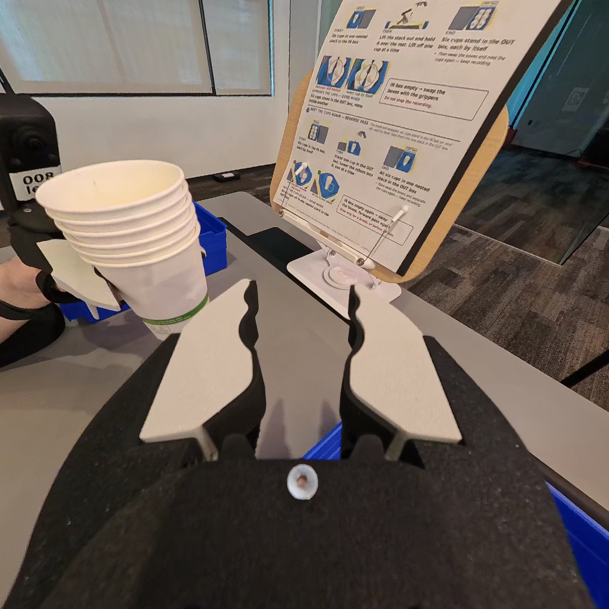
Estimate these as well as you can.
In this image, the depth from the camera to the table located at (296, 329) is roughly 0.457 metres.
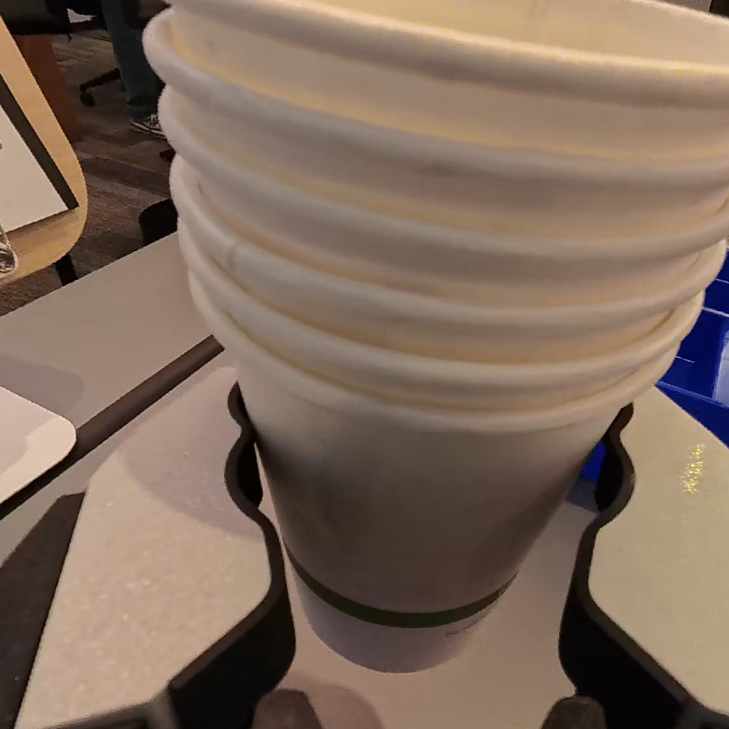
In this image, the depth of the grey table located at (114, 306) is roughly 0.528 metres.
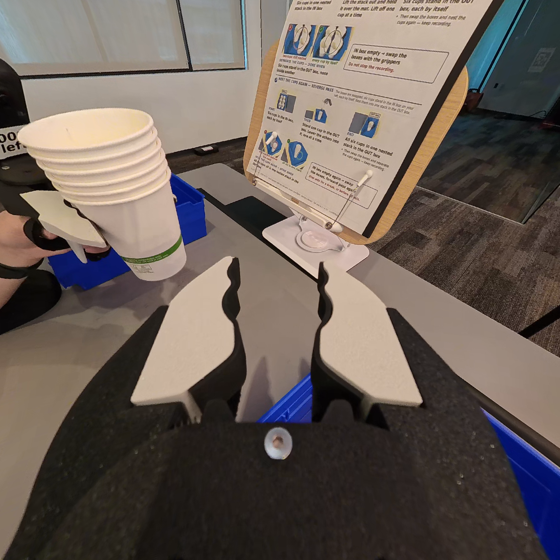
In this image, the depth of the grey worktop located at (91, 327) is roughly 0.389 metres.
